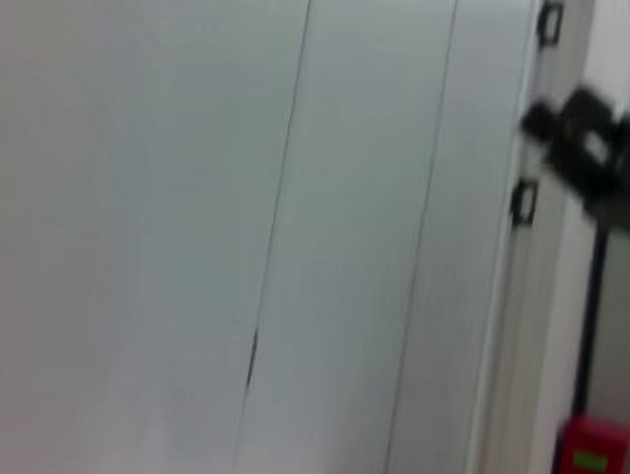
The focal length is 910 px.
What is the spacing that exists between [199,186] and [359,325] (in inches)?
12.34

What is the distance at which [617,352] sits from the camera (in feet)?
5.958

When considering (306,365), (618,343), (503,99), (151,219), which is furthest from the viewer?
(618,343)

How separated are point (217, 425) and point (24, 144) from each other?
0.905 ft

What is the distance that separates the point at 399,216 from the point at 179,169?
386 millimetres

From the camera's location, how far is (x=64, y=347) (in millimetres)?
466

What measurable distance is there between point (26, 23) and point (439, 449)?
78.0 centimetres

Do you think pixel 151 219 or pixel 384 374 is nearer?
pixel 151 219

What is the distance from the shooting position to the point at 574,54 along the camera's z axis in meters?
1.306

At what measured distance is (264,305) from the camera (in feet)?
2.182

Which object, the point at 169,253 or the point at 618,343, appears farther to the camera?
the point at 618,343

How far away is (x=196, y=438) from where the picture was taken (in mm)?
600

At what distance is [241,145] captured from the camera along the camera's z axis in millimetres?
603

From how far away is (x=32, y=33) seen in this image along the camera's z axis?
41.2 centimetres

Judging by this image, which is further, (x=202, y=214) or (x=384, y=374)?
(x=384, y=374)

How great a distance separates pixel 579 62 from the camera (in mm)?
1301

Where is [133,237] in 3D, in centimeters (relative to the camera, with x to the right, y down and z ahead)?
(-10.2, 0.0, 50.7)

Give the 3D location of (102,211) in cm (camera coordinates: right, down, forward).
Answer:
(-11.3, -1.3, 47.7)

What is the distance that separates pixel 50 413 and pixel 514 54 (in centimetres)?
80.8

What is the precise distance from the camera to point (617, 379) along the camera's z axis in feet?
5.945

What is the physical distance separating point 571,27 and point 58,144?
102.9 cm

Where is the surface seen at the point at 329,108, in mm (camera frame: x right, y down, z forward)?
(11, -102, 720)

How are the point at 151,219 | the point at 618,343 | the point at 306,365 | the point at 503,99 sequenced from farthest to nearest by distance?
the point at 618,343
the point at 503,99
the point at 306,365
the point at 151,219
